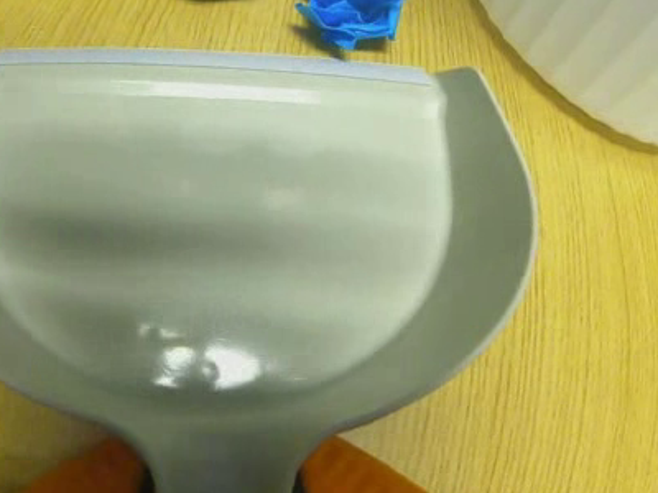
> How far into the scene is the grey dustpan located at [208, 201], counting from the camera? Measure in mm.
169 millimetres
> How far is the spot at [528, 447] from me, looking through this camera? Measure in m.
0.184 metres
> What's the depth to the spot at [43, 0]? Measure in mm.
208 millimetres
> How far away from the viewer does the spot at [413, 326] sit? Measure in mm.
169 millimetres
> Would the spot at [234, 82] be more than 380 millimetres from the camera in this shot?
No
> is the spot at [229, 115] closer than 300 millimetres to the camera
Yes
